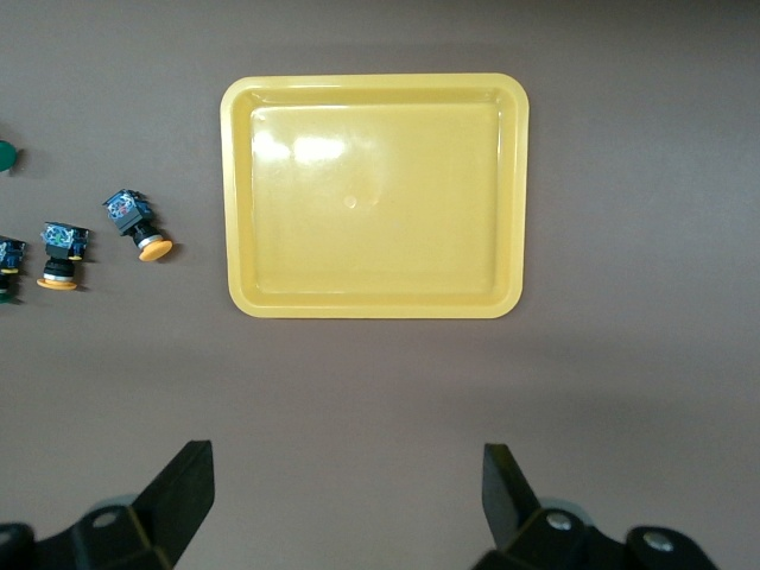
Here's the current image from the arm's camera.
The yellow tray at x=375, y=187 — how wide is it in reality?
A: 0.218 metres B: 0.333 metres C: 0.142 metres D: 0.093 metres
B

